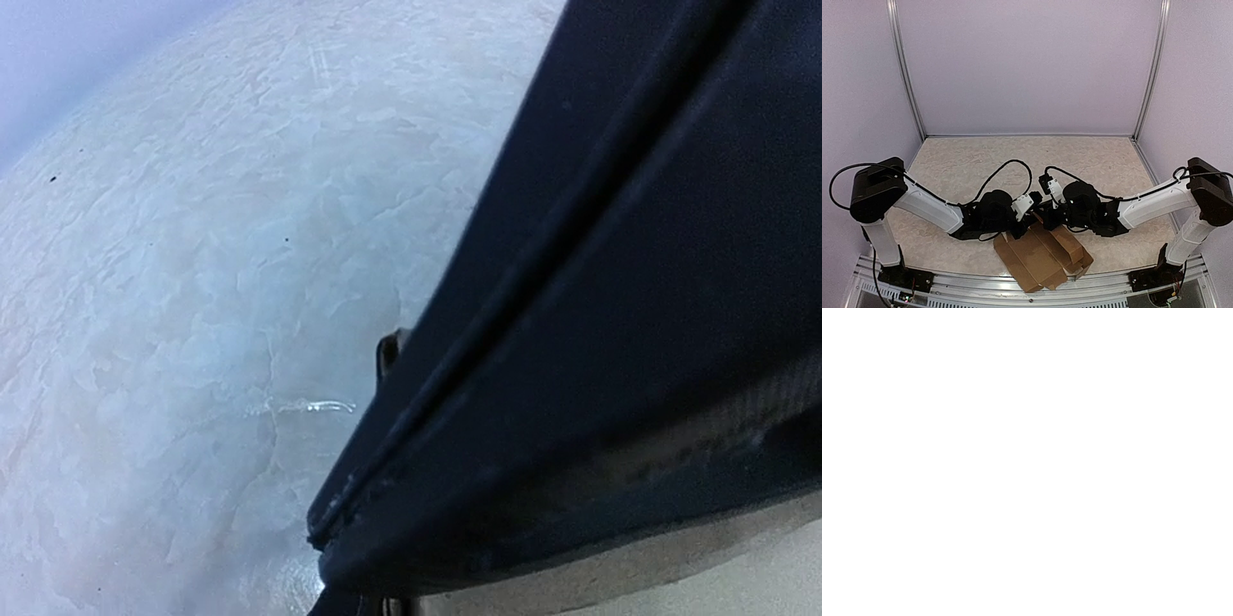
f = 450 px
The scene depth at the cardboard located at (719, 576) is 11 centimetres.
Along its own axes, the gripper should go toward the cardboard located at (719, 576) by 11 centimetres right and 5 centimetres down.
